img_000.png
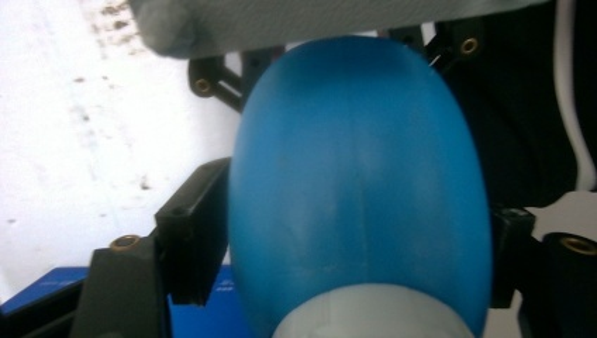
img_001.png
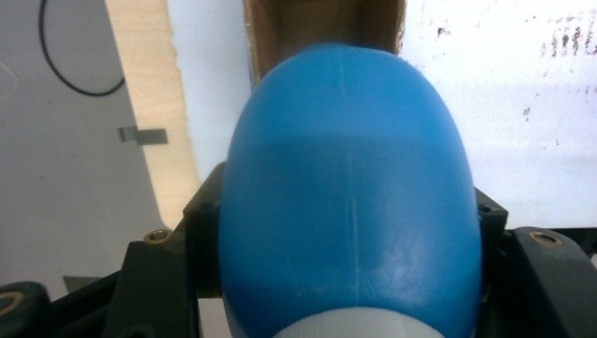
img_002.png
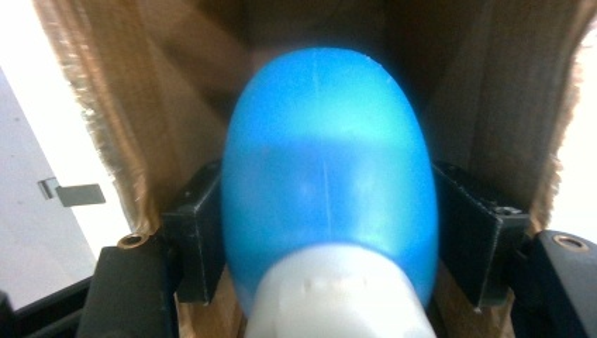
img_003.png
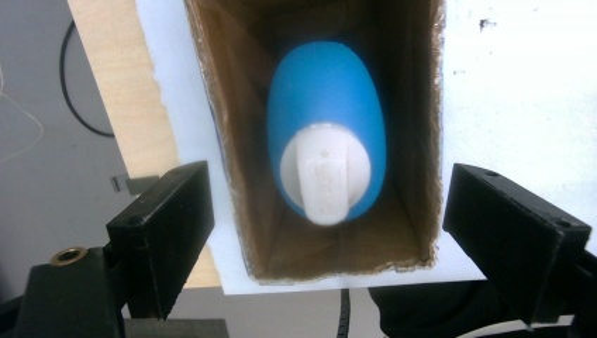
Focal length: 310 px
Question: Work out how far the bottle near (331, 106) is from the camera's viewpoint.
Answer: 11.8 centimetres

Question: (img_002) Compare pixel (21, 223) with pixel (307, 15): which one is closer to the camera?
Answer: pixel (307, 15)

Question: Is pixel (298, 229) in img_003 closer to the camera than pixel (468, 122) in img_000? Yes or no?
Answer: yes

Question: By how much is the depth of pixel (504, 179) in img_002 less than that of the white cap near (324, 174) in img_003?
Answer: 3.2 centimetres

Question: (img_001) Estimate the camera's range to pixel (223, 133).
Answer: 39.4 centimetres

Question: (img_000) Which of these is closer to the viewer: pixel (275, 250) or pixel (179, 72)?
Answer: pixel (275, 250)

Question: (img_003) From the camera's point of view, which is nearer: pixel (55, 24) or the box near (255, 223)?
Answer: the box near (255, 223)

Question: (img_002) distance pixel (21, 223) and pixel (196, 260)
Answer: 141.5 centimetres

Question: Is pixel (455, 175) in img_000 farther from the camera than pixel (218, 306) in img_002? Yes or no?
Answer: no

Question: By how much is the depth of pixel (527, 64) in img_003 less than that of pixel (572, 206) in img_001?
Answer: 14.1 centimetres

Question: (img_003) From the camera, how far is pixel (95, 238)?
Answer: 118.6 centimetres

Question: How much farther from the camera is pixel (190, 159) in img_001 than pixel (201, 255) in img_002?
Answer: 35.4 centimetres

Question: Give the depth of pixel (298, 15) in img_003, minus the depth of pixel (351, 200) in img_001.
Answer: 20.7 centimetres

